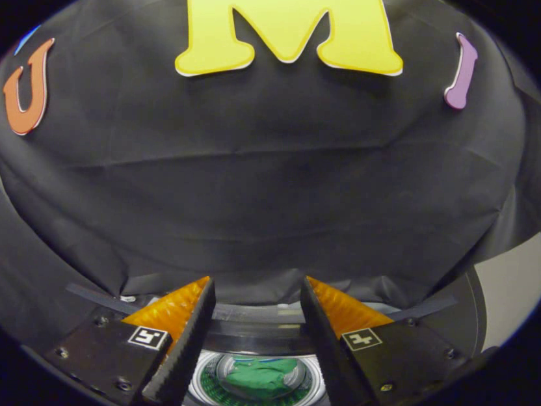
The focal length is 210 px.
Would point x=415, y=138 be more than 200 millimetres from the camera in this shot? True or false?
true
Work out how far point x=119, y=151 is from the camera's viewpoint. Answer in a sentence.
Point x=119, y=151 is at a depth of 319 millimetres.
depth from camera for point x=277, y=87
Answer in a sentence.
Point x=277, y=87 has a depth from the camera of 273 millimetres.
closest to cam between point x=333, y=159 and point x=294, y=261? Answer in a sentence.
Out of point x=333, y=159 and point x=294, y=261, closest to the camera is point x=333, y=159.
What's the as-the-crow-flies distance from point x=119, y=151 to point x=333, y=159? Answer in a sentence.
The distance of point x=119, y=151 from point x=333, y=159 is about 416 millimetres.
